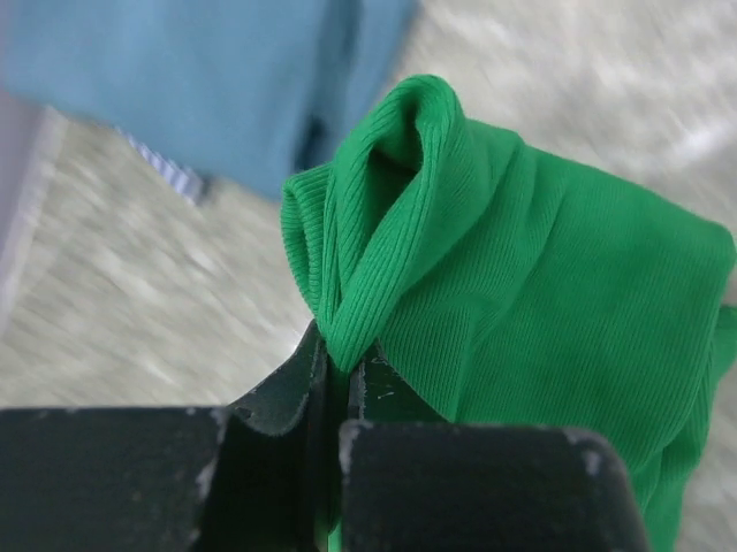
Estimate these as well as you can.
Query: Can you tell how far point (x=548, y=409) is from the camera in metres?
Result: 0.166
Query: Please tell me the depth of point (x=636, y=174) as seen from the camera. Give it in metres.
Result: 0.192
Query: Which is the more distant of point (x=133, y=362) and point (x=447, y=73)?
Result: point (x=133, y=362)
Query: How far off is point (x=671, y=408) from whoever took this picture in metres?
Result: 0.157
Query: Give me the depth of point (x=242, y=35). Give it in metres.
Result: 0.209
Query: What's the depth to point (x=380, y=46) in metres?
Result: 0.218
